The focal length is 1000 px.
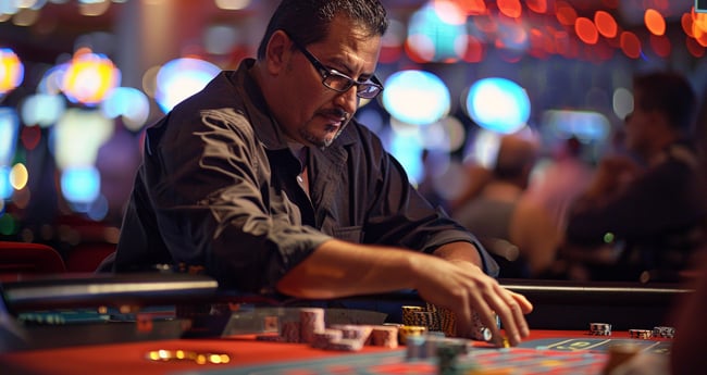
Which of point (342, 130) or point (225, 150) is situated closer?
point (225, 150)

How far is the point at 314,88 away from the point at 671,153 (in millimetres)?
3478

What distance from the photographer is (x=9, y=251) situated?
2863 mm

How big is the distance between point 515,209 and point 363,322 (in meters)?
4.38

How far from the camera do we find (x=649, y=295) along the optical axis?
2822 millimetres

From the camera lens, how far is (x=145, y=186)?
105 inches

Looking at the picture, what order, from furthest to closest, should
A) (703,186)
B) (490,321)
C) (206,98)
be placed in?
(206,98), (490,321), (703,186)

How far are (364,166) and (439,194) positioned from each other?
774 centimetres

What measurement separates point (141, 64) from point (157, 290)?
1031cm

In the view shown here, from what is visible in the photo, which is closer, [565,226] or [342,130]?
[342,130]

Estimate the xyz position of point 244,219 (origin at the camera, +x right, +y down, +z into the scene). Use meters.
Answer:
(-0.24, 0.07, 2.18)

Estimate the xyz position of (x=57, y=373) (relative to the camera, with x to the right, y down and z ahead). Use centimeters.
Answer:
(-43, 27, 147)

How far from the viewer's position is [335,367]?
1.63 meters

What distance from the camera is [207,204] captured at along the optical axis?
2238 millimetres

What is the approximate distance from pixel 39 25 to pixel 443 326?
532 inches

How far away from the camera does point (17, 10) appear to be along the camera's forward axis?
14.9 metres

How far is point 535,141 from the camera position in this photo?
1157 centimetres

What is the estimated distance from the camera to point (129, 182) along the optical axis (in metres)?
12.0

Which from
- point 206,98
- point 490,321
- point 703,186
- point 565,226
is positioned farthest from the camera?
point 565,226

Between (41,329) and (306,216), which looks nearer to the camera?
(41,329)

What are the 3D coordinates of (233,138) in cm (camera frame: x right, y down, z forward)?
(-29, -12, 244)

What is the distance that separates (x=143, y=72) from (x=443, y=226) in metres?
9.34

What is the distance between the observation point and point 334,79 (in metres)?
2.79
